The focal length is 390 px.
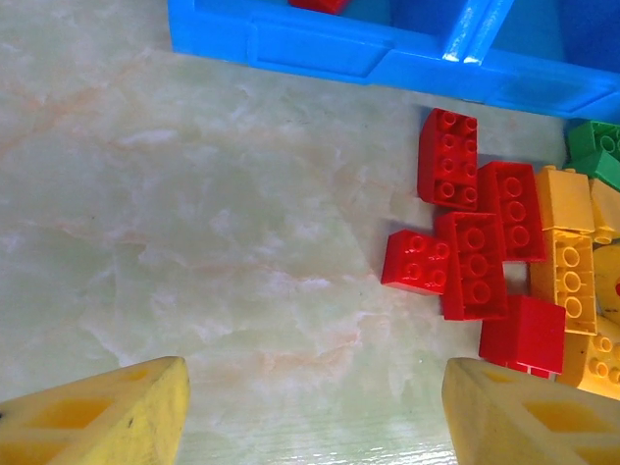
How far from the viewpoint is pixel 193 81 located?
0.228 metres

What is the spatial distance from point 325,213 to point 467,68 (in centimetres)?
11.6

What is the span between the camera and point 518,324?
21.5 centimetres

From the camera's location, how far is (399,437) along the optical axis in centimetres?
21.7

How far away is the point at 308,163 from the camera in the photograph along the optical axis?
236 millimetres

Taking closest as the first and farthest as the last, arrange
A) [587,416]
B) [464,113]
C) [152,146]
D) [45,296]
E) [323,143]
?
[587,416] → [45,296] → [152,146] → [323,143] → [464,113]

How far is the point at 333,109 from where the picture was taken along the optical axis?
9.76 inches

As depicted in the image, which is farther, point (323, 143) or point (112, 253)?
point (323, 143)

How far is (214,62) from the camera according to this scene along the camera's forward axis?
0.767 feet

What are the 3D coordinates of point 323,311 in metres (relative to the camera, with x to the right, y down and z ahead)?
(0.008, 0.045, 0.220)

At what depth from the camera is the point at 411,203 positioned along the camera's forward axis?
249mm

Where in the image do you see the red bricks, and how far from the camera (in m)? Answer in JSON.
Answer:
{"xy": [473, 237], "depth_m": 0.234}

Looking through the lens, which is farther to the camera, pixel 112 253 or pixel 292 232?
pixel 292 232

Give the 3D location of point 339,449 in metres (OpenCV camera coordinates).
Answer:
(0.016, 0.118, 0.208)

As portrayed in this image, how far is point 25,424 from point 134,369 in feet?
0.075

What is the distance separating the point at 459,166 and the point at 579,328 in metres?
0.125

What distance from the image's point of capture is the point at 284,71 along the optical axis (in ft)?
0.757

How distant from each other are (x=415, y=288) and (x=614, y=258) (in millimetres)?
151
